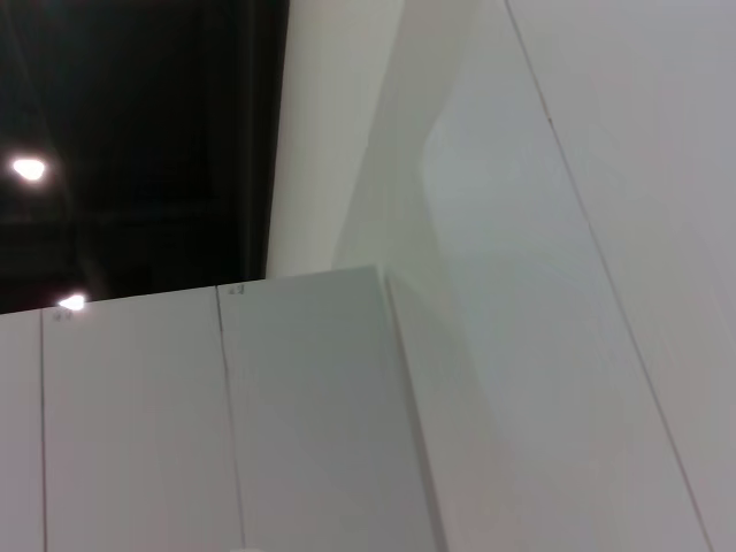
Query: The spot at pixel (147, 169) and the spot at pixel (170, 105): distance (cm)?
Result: 63.9 cm
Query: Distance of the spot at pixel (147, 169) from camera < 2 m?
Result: No
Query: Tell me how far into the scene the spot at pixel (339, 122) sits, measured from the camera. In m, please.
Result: 1.850 m
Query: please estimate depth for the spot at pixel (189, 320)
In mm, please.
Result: 1578 mm
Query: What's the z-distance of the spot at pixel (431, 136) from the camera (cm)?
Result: 109.0 cm
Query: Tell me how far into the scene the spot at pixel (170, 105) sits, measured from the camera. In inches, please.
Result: 159.1 in
